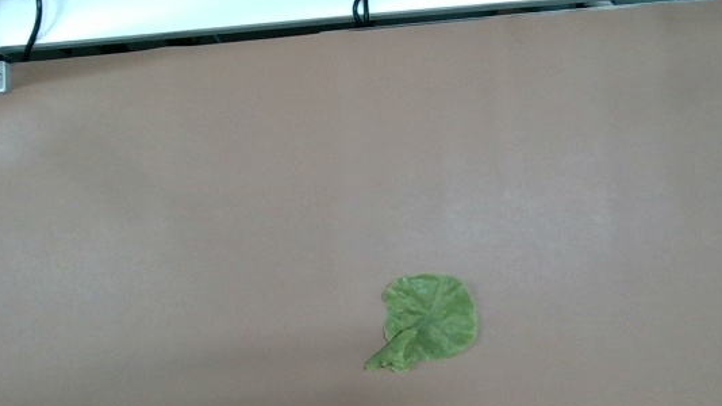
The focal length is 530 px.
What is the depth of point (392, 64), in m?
0.646
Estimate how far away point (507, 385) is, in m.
0.613
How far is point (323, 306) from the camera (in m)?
0.629
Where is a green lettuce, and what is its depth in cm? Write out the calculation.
Pixel: (429, 320)
Edge pixels: (385, 321), (477, 326)
Size in pixels = √((477 − 385)² + (326 − 321)²) = 92 px
Real size ≈ 10.9 cm
Distance = focal length × real size ÷ size in pixels = 530 × 10.9 ÷ 92 = 62.8 cm
